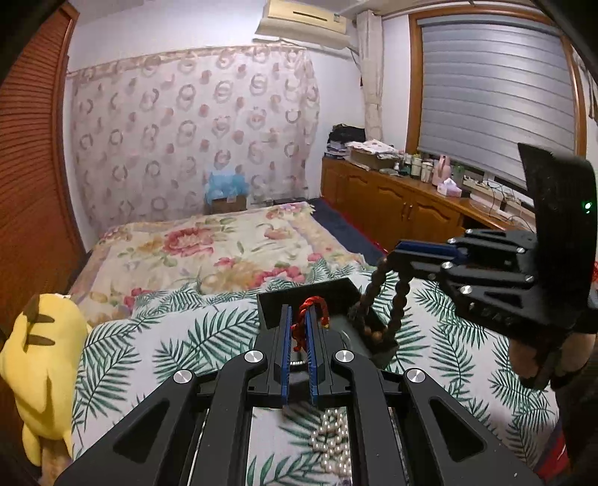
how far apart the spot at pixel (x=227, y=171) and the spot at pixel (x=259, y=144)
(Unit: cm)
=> 37.2 cm
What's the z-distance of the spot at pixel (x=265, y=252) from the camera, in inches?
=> 39.3 in
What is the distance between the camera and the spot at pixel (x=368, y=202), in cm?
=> 174.5 cm
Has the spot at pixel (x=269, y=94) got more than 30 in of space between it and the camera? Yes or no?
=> yes
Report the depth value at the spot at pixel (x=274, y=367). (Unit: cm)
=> 7.7 cm
